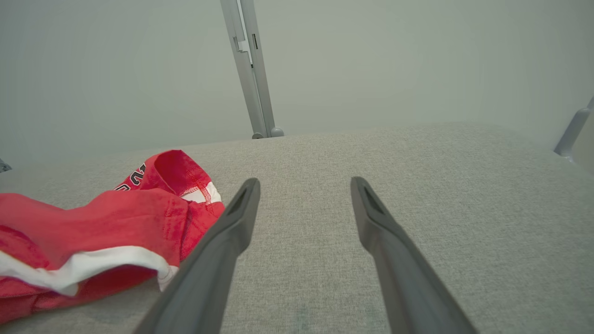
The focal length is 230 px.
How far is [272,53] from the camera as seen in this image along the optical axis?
595 millimetres

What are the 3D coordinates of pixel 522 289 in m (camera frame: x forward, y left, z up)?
(0.156, -0.161, -0.088)

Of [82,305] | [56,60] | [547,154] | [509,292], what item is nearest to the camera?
[509,292]

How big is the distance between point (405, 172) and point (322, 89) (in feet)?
1.42

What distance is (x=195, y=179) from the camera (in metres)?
0.28

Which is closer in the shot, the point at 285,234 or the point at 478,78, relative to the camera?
the point at 285,234

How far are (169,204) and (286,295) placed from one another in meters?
0.13

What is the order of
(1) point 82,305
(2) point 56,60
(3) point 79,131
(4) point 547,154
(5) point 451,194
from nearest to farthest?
(1) point 82,305 < (5) point 451,194 < (4) point 547,154 < (2) point 56,60 < (3) point 79,131

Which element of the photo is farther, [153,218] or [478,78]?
[478,78]

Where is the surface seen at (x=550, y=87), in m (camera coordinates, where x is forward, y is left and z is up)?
(0.607, -0.709, 0.221)

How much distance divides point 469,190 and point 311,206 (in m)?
0.17

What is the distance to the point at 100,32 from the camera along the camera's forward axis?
55.7 centimetres

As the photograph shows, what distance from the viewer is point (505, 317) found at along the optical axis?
0.14 m

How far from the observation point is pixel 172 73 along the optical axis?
0.61 m

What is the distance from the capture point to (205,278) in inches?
2.50

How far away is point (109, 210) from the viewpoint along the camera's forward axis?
174 millimetres

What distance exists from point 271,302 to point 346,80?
588 mm

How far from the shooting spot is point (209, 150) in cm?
38.7

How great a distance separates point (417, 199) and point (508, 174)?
125 millimetres

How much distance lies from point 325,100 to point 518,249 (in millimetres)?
554

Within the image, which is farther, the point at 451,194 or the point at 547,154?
the point at 547,154

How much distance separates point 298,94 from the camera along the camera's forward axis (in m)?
0.66

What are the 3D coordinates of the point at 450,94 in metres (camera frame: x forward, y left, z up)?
(0.633, -0.430, 0.202)
